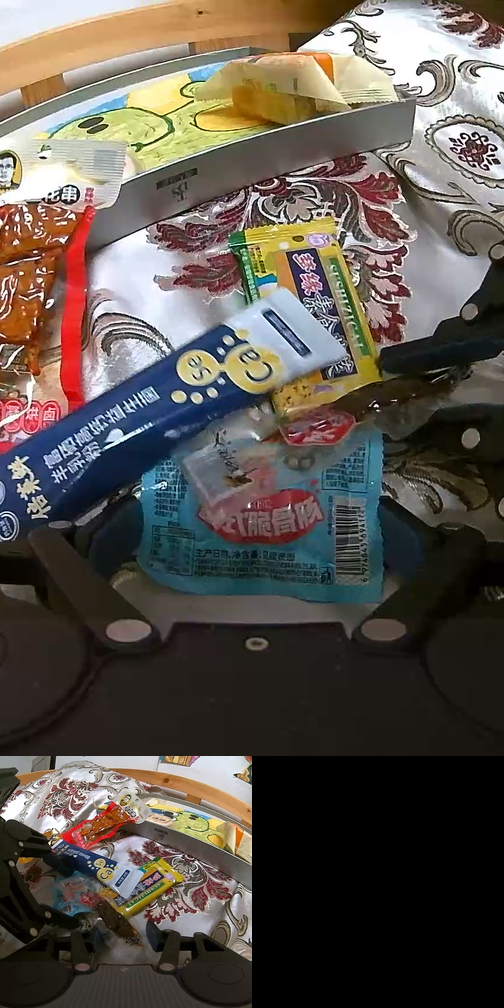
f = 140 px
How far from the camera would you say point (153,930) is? Point (153,930) appears at a camera distance of 10.5 cm.
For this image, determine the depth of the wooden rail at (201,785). Seen from the camera, the wooden rail at (201,785) lies at a depth of 32.5 cm.
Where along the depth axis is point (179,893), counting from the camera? From the lens, point (179,893) is about 17.4 cm away.
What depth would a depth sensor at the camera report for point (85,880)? From the viewpoint of this photo, point (85,880) is 19.2 cm away.
